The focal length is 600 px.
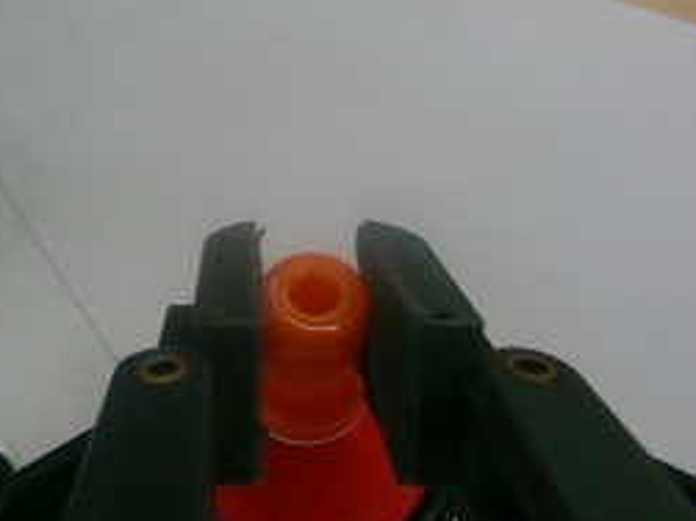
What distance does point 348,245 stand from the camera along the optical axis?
18.9 centimetres

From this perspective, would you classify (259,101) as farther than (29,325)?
Yes

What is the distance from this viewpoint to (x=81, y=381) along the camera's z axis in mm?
150

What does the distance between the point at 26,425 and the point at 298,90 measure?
16.7 cm

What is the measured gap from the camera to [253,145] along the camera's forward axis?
0.22 m

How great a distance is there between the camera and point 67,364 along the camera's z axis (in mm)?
153

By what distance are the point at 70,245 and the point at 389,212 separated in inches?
4.08

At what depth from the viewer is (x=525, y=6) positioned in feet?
1.01

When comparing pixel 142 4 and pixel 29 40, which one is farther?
pixel 142 4

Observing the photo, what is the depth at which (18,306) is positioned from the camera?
164 mm

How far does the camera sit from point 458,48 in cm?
27.7

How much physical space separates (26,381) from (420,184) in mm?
138

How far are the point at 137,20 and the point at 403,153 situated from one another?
0.16m

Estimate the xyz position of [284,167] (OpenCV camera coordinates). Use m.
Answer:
(-0.023, -0.033, 0.214)

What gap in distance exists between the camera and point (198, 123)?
230mm

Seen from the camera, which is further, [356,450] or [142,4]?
[142,4]

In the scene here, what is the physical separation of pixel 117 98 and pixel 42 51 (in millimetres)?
60

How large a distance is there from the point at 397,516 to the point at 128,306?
0.09 meters

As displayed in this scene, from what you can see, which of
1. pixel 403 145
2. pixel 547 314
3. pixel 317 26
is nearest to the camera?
pixel 547 314

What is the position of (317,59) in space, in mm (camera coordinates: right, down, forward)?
(-14, -89, 266)

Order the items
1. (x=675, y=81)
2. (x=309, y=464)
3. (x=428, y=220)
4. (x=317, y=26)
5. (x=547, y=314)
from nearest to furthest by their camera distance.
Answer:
(x=309, y=464)
(x=547, y=314)
(x=428, y=220)
(x=675, y=81)
(x=317, y=26)

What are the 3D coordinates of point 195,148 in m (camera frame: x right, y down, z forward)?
(-0.057, -0.042, 0.219)

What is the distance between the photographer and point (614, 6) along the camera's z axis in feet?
1.02
